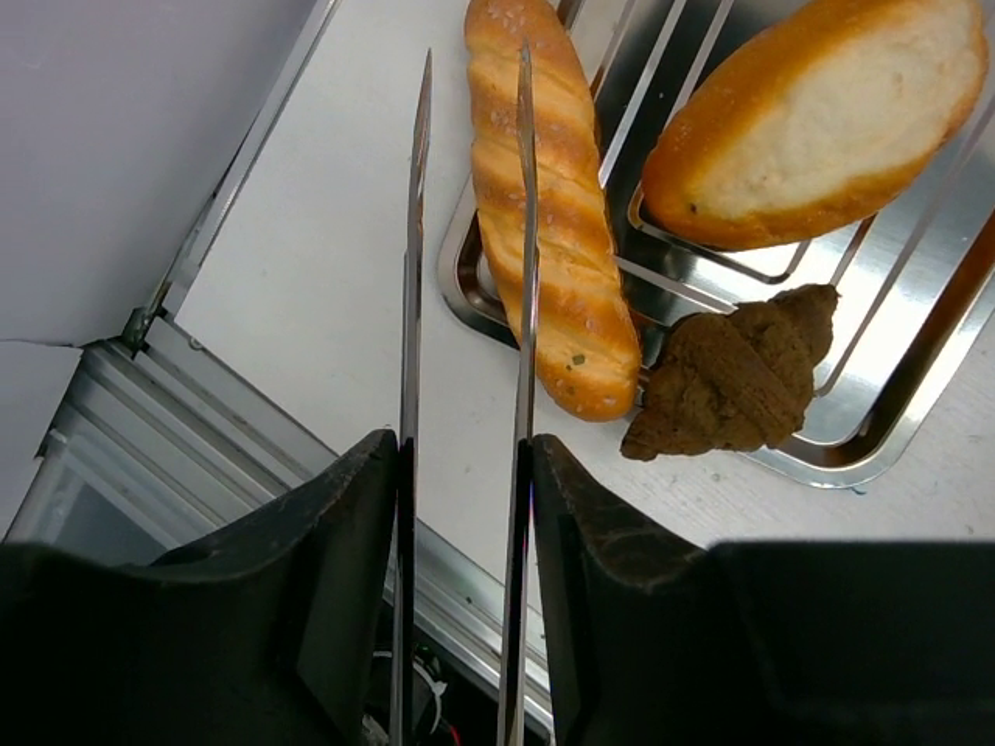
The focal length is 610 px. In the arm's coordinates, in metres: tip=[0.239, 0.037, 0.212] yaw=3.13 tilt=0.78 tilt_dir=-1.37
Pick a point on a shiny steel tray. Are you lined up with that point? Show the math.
Shiny steel tray: at (910, 271)
Where the gripper would land if lowered vertically: (542, 373)
Offset right in the picture ≈ 0.175 m
Offset up in the picture ≈ 0.052 m
Picture right, in the arm's axes = (cos(yaw), sin(yaw)) = (cos(3.13), sin(3.13)) = (-1.000, 0.012)
Picture up, in the arm's axes = (-sin(yaw), cos(yaw)) = (-0.012, -1.000)
Move = offset right * picture right + offset up * picture up = 0.175 * (-1.000, 0.012) + 0.052 * (-0.012, -1.000) = (-0.176, -0.050) m
New position = tip + move = (0.239, 0.037) + (-0.176, -0.050) = (0.063, -0.013) m
Distance to move = sqrt((-0.176)^2 + (-0.050)^2) = 0.183 m
Lined up (within 0.02 m)? 0.183 >= 0.02, so no
